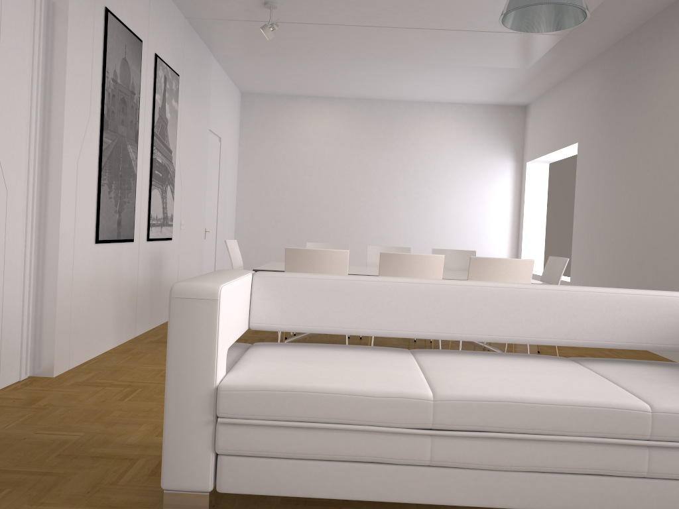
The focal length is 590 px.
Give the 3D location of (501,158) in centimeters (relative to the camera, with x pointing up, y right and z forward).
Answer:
(153, 295, 1068)

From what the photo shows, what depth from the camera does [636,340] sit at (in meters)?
2.63

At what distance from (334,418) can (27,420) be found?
1924 millimetres

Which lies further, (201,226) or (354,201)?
(354,201)

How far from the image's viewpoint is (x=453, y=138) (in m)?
10.7

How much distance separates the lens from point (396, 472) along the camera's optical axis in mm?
2045

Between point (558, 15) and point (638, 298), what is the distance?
5.43 feet

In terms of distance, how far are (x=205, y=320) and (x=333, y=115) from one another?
356 inches

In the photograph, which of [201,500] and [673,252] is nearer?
[201,500]

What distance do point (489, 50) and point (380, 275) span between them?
4.00 m

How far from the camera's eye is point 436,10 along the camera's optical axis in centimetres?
591

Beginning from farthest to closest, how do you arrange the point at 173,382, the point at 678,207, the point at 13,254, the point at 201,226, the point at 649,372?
the point at 201,226 > the point at 678,207 > the point at 13,254 > the point at 649,372 > the point at 173,382

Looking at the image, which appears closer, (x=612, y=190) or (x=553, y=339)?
(x=553, y=339)

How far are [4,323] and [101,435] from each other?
121cm

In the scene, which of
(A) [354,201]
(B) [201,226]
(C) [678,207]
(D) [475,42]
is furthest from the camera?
(A) [354,201]

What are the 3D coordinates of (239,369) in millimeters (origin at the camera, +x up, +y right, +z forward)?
(-484, -382, 2236)

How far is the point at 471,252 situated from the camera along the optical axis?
6.35 metres

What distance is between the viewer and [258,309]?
105 inches

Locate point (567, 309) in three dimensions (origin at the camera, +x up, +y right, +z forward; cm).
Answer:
(-30, 103, 265)

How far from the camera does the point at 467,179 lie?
10.7 meters

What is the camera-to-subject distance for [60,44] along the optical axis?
12.7 ft

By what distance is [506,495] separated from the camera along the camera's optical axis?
6.70 ft

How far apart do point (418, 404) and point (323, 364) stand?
1.56 ft
